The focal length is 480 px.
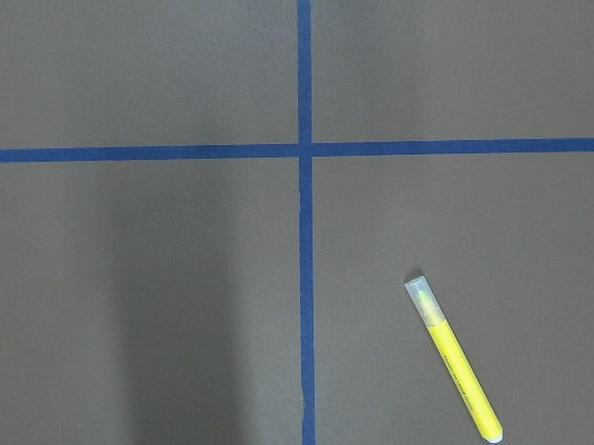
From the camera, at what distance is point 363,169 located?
363 mm

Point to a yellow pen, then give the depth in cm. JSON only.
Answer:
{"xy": [453, 372], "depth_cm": 36.0}

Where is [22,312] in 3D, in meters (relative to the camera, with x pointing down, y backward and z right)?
(0.070, -0.364, -0.212)

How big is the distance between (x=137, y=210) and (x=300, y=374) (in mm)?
178

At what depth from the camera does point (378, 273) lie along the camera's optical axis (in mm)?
365

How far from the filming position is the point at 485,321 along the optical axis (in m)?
0.366

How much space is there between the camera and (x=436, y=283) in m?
0.365

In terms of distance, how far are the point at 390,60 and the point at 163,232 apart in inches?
8.47

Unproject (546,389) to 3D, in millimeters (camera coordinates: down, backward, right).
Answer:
(128, -367, 190)

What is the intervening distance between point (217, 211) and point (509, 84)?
0.782ft

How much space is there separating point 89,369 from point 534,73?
0.406 m

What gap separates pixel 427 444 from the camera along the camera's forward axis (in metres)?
0.367

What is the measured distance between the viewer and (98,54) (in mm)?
361

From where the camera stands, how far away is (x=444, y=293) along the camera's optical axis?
0.365 meters

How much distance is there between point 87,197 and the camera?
36.3cm
